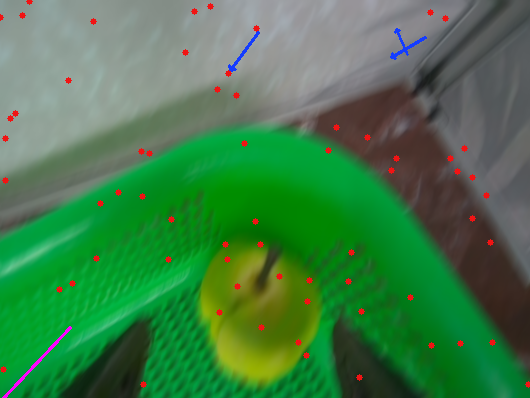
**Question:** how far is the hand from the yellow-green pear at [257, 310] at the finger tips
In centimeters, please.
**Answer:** 2

